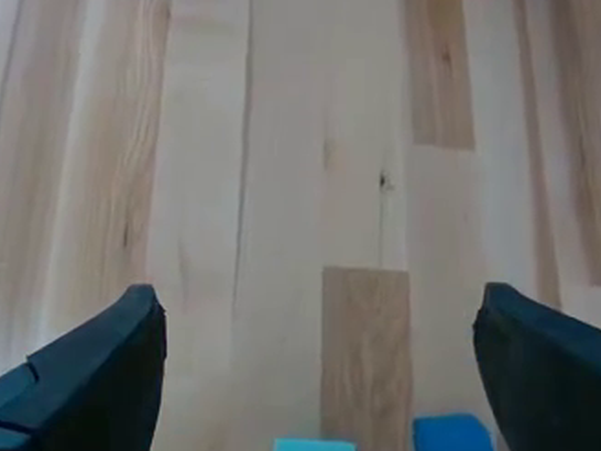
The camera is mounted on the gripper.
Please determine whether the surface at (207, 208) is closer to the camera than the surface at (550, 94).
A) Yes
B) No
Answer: A) Yes
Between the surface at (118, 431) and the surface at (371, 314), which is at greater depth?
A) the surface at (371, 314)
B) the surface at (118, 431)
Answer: A) the surface at (371, 314)
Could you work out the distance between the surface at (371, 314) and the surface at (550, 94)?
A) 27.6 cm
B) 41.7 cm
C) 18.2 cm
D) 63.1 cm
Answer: C) 18.2 cm
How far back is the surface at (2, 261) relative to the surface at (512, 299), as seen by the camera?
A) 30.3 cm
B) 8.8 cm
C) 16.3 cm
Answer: C) 16.3 cm
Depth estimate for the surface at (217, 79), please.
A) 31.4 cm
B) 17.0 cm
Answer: A) 31.4 cm
